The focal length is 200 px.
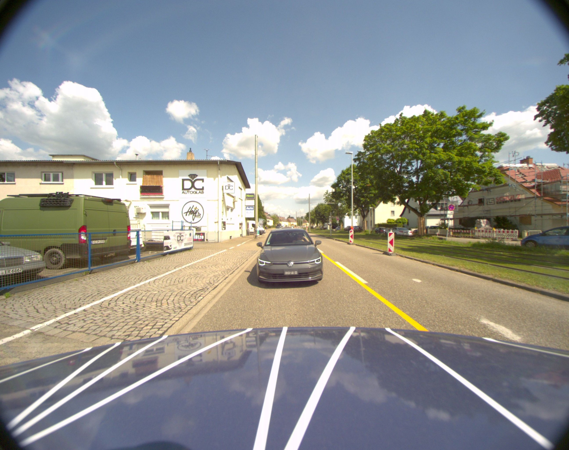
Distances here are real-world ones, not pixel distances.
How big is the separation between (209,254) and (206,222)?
7.08m

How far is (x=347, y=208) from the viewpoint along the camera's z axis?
167ft

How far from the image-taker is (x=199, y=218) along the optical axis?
17885 mm

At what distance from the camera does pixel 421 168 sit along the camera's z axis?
72.5 feet

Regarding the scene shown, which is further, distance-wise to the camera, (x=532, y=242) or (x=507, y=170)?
(x=507, y=170)

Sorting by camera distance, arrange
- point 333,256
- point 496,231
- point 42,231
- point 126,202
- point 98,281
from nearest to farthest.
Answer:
point 98,281 → point 42,231 → point 333,256 → point 126,202 → point 496,231

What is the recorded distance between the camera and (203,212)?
703 inches

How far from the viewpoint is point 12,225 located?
666cm

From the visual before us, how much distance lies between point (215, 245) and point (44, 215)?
10435mm

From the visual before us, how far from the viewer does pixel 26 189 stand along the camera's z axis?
17950 millimetres

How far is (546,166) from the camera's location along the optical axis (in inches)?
1098

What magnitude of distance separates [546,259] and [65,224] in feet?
65.4

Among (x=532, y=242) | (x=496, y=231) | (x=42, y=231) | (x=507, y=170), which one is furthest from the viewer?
(x=507, y=170)

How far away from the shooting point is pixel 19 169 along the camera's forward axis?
17.9 m

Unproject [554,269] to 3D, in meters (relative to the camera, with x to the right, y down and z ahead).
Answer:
(10.02, 1.58, 7.44)

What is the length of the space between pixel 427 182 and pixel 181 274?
23.2m

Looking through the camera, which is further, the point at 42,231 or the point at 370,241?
the point at 370,241

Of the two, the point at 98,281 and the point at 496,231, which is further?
the point at 496,231

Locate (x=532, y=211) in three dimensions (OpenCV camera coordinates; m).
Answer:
(29.21, -1.83, 23.69)

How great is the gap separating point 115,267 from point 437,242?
74.1 ft

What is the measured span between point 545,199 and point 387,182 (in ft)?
57.1

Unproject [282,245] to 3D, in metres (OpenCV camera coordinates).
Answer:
(-0.12, 0.73, 7.99)

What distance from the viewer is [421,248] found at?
48.0ft
